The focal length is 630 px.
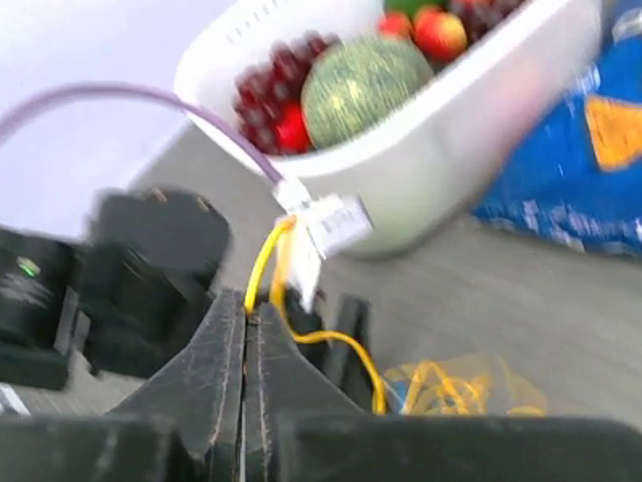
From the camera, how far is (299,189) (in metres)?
0.40

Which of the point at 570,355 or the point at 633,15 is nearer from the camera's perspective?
the point at 570,355

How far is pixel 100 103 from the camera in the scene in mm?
787

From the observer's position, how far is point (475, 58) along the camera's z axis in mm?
430

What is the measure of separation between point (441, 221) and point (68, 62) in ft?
1.62

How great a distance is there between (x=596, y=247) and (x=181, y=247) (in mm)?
302

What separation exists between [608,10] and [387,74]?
0.27 metres

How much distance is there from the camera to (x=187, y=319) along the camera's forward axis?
313mm

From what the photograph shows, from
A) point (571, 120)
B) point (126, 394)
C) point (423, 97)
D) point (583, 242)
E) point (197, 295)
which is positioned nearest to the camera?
point (197, 295)

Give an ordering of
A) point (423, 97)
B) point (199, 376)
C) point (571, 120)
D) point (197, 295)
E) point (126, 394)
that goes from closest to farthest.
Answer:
point (199, 376)
point (197, 295)
point (423, 97)
point (571, 120)
point (126, 394)

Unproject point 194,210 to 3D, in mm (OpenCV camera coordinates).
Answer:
(-65, -16, 317)

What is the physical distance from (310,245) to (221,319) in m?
0.25

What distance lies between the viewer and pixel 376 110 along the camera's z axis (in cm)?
51.7

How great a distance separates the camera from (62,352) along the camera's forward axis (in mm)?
322

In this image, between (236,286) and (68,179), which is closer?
(236,286)

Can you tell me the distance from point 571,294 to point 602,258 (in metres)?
0.04

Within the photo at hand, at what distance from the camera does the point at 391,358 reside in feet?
1.60

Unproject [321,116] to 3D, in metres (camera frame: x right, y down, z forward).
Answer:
(0.000, -0.105, 0.536)

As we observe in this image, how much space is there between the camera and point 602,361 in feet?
1.40

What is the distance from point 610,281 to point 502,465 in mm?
465

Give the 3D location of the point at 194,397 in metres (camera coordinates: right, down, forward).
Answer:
(-0.018, 0.022, 0.087)

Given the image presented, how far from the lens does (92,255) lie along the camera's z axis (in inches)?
11.57

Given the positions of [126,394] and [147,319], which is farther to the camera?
[126,394]
